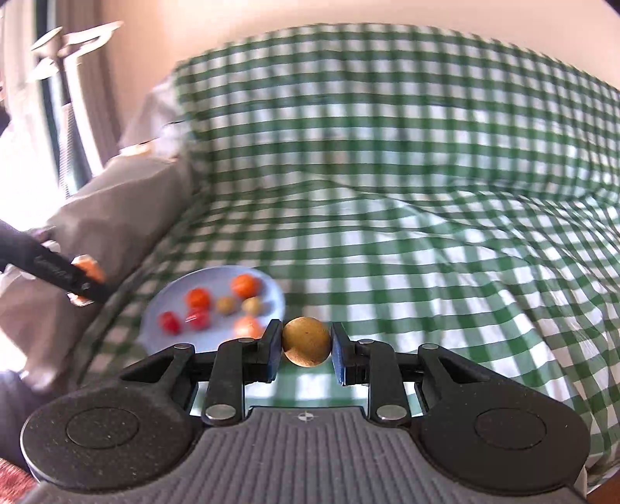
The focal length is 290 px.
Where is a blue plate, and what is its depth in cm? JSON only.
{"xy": [216, 278], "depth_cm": 43.5}
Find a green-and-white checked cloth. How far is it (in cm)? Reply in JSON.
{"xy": [422, 184], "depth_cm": 64.4}
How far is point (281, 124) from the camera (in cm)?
63.7
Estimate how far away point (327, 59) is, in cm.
55.7
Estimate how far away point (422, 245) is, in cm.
47.5
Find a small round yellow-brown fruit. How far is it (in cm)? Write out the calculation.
Pixel: (306, 343)
Edge pixels: (302, 317), (310, 366)
Apparent span = √((310 − 302)² + (366 − 317)²) = 50 px
Actual span ≈ 2.3 cm
Distance from the camera = focal length × actual span / apparent span = 290 × 2.3 / 50 = 13.3 cm
